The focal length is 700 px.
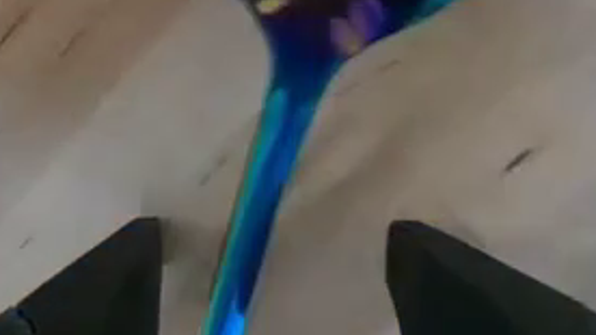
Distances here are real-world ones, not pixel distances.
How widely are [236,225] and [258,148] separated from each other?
1.3 cm

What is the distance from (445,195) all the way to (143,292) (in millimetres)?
45

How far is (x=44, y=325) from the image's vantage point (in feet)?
0.225

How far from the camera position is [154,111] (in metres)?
0.094

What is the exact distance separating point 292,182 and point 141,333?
3.0cm

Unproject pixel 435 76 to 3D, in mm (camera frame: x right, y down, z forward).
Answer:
(18, -12, 95)

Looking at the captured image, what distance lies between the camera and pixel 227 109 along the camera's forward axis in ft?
0.312

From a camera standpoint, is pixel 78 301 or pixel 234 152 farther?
pixel 234 152

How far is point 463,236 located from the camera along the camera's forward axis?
0.108 m

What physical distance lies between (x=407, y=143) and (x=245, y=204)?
0.024m

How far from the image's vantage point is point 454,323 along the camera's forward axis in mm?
88

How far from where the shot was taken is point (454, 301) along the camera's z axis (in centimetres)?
8.7

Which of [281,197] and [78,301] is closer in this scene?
[78,301]

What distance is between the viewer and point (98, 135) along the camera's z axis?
96 millimetres

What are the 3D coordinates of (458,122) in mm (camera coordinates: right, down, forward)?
(21, -6, 98)

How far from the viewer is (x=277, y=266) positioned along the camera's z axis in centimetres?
10.9

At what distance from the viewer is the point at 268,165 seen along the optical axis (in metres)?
0.098

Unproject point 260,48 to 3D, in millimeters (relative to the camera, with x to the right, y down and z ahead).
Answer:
(-5, -16, 91)

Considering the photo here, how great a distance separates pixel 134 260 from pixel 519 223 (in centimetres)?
5.6
